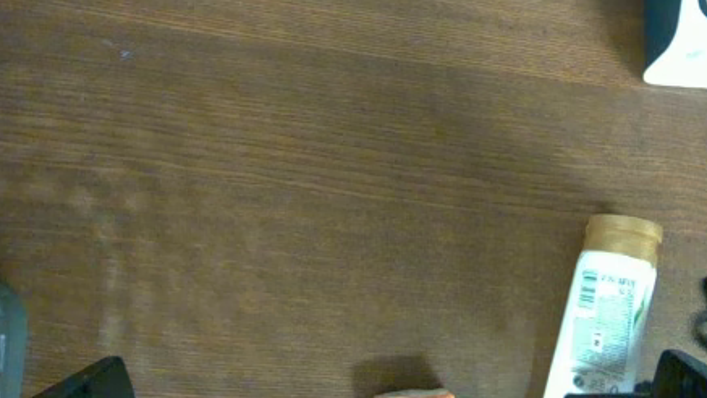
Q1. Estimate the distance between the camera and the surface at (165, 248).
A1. 14.4 inches

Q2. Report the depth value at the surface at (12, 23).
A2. 15.2 inches

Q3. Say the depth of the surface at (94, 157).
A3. 14.7 inches

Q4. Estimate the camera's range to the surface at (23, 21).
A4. 15.2 inches

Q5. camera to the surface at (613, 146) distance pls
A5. 15.0 inches

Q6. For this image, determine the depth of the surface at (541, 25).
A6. 15.5 inches

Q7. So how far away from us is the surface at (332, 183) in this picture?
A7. 14.7 inches

